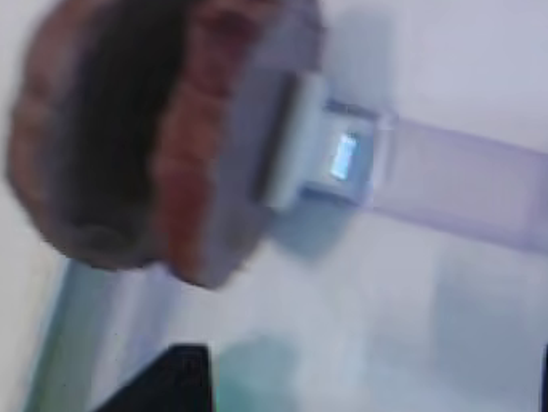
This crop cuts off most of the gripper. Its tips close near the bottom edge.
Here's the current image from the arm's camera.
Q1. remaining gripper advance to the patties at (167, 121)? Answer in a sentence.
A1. Moving straight along its axis, the tool tip reaches the level of the patties at (167, 121) after 6.2 centimeters.

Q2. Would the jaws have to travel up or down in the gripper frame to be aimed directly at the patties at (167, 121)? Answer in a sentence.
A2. In the gripper's frame, pointing straight at the patties at (167, 121) requires the gripper to move up.

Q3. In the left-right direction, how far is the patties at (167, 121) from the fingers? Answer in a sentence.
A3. Measured sideways from the fingers, the position of the patties at (167, 121) is 4.5 centimeters to the left.

